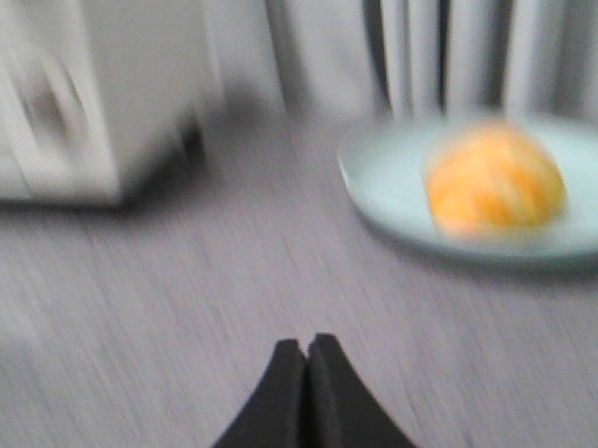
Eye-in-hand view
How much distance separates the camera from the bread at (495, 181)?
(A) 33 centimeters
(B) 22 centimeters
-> (A)
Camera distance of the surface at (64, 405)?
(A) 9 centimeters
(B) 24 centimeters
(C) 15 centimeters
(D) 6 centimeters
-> (B)
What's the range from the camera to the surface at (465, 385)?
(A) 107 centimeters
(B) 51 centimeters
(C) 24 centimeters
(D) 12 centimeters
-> (C)
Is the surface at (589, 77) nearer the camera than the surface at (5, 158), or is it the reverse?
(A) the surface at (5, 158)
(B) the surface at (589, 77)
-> (A)
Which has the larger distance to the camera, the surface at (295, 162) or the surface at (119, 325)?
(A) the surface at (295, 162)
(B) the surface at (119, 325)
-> (A)
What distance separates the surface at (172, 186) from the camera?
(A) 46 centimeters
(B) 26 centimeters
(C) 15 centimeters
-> (A)
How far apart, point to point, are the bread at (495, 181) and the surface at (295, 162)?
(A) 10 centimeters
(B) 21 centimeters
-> (B)
